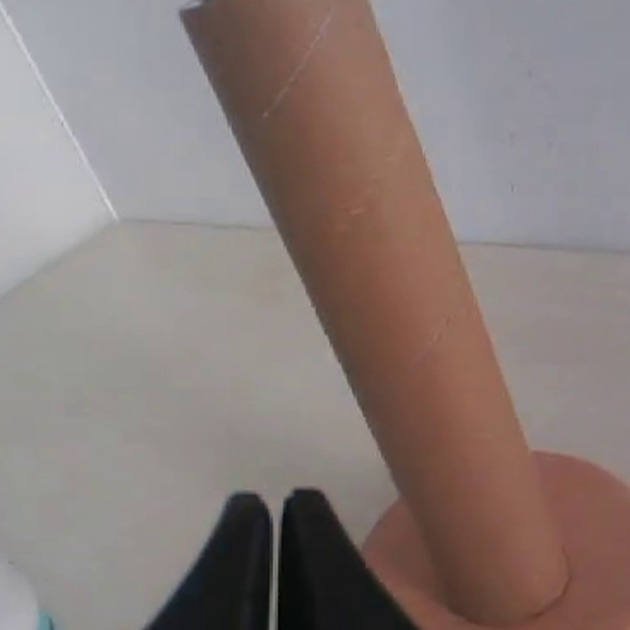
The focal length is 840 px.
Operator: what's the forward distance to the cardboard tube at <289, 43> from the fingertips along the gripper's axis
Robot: Something like 12.5 cm.
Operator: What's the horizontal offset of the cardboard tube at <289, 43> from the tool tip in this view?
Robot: 0.4 cm to the right to line up with the cardboard tube at <289, 43>.
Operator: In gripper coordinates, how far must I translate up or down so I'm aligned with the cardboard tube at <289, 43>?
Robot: The up/down offset of the cardboard tube at <289, 43> from the tool axis, in the gripper's own frame, is 6.4 cm up.
